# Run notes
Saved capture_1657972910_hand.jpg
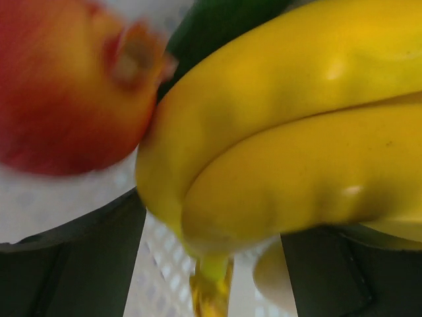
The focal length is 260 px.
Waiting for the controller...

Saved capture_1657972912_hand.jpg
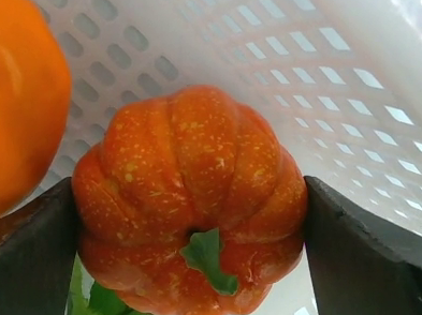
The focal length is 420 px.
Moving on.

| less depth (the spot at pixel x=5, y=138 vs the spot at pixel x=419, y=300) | the spot at pixel x=419, y=300 |
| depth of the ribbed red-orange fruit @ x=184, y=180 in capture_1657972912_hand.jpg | 114 millimeters |
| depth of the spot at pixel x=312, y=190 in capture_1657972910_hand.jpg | 81 millimeters |
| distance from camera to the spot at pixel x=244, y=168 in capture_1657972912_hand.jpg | 116 millimeters |
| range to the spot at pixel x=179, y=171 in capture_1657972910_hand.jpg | 100 millimeters |
